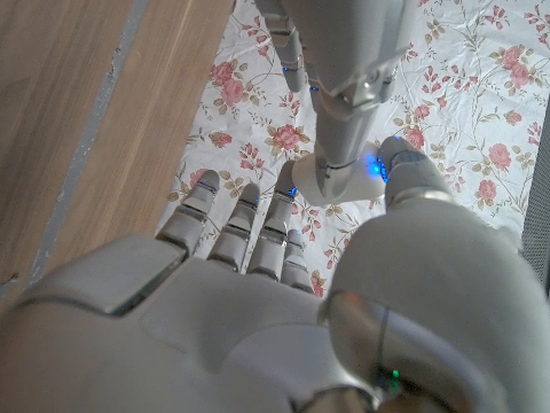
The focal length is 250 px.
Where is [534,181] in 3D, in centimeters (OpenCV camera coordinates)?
(127.3, -11.1, 119.3)

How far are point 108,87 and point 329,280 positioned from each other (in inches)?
20.13

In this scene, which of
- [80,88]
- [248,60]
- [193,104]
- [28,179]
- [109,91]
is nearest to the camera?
[28,179]

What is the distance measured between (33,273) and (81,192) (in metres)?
0.092

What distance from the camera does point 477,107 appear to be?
63.1 cm

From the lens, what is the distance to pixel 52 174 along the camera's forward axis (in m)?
0.269

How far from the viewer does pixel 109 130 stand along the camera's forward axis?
332 millimetres

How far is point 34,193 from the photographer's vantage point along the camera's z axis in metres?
0.256

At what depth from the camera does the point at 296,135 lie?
0.599m

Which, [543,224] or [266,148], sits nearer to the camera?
[266,148]

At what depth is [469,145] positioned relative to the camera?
2.046ft

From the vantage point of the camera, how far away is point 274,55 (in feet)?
2.031

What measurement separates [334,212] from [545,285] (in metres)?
1.309

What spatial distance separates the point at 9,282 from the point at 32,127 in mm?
139

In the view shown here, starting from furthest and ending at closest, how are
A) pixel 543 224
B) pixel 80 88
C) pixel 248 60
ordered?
pixel 543 224, pixel 248 60, pixel 80 88

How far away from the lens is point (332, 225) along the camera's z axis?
59.7cm

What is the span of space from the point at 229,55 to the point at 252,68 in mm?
60

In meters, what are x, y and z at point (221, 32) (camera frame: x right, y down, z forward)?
(-0.122, -0.372, 0.610)

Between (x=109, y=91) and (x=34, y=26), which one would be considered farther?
(x=109, y=91)

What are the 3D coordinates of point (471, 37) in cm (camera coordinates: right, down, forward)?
(50.5, -40.0, 64.2)

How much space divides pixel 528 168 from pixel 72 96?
0.927 meters

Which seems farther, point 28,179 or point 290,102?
point 290,102

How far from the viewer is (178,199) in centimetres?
57.1
